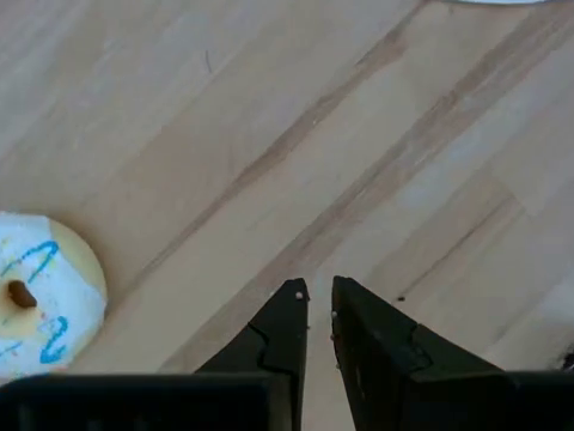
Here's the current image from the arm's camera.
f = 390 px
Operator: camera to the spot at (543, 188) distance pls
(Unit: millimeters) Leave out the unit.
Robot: 247
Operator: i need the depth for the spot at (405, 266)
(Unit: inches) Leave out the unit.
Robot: 9.6
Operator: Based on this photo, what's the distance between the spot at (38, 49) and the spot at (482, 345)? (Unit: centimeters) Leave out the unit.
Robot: 31.8
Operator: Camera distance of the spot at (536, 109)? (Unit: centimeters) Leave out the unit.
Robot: 23.9
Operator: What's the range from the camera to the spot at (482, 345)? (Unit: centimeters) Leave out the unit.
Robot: 25.8
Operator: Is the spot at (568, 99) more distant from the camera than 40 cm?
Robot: no
